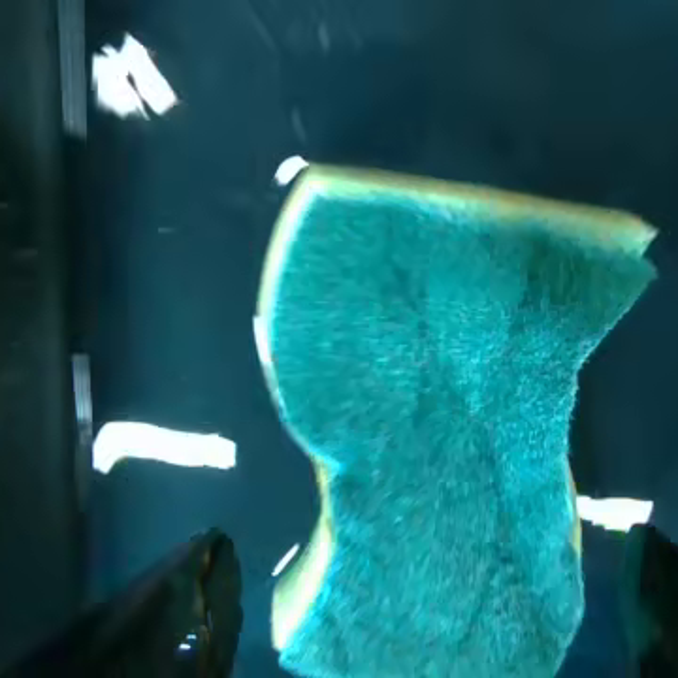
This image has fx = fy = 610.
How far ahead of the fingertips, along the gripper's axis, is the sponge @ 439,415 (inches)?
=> 1.1in
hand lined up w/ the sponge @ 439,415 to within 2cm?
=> yes
